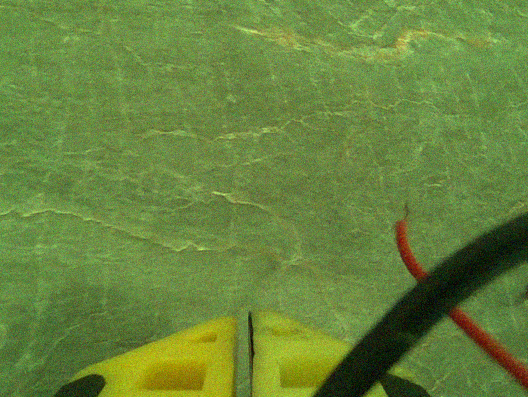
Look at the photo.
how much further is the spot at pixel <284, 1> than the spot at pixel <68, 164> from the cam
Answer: 0.062 m
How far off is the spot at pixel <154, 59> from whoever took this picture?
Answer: 0.154 m
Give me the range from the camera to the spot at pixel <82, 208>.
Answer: 0.128 m
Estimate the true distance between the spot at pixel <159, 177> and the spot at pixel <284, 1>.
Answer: 0.112 m
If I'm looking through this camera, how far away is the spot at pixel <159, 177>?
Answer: 0.142 m
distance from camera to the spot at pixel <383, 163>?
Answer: 0.188 m
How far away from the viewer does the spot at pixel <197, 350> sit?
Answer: 0.073 m
